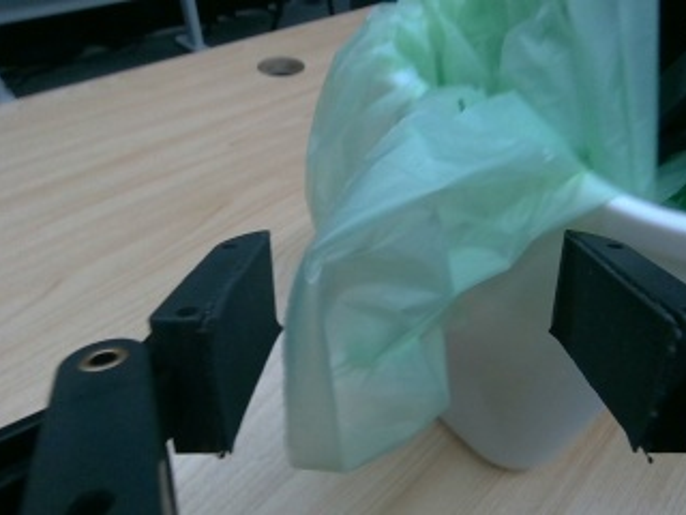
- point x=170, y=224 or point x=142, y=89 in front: point x=170, y=224
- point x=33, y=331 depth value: 0.26 meters
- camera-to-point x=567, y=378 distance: 0.15 meters
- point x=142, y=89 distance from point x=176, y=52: 1.87 meters
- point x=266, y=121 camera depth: 0.42 meters
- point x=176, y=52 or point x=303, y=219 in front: point x=303, y=219
